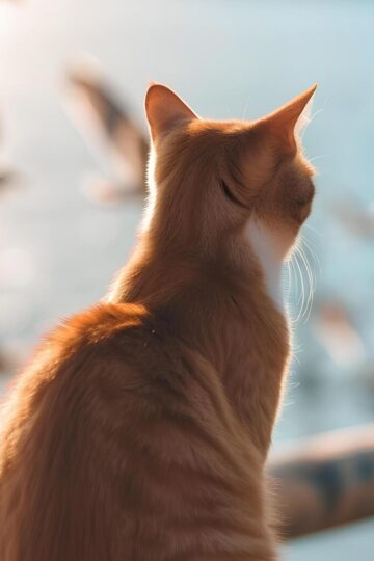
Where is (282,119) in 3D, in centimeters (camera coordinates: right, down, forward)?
(9, -15, 110)

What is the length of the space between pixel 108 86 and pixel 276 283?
2.41 metres

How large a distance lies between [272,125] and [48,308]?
261 inches

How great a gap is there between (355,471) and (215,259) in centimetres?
105

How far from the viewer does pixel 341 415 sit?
6.18 metres

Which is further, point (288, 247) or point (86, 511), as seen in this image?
point (288, 247)

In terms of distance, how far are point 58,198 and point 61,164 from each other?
3.11 ft

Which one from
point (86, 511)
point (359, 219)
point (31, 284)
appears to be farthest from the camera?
point (31, 284)

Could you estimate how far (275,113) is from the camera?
1.11 metres

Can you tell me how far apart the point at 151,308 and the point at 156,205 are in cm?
17

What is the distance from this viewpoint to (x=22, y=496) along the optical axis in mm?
914

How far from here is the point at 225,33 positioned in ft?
56.3

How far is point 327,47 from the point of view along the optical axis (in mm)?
18684

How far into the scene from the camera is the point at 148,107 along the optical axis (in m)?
1.23

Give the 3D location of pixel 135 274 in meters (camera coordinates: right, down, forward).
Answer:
(-0.05, -0.01, 1.10)

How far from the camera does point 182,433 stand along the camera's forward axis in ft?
3.07

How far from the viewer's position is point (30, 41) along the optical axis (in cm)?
1644

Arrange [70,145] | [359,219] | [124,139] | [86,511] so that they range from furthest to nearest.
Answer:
[70,145] > [359,219] > [124,139] > [86,511]

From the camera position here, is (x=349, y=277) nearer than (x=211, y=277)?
No

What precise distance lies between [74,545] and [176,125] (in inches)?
19.1

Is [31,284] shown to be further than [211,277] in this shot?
Yes

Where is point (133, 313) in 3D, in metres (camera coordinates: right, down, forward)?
(-0.05, 0.03, 1.00)

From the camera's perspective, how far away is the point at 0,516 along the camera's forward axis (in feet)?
3.09
